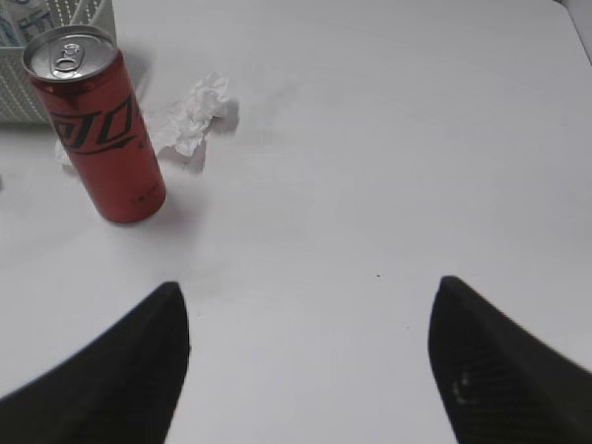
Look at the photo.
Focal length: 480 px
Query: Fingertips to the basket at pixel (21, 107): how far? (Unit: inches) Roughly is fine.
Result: 16 inches
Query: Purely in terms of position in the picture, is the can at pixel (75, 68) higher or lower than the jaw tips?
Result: higher
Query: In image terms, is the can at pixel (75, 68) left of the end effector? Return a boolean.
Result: true
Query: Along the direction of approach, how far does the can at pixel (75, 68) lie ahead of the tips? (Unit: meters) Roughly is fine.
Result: 0.19 meters
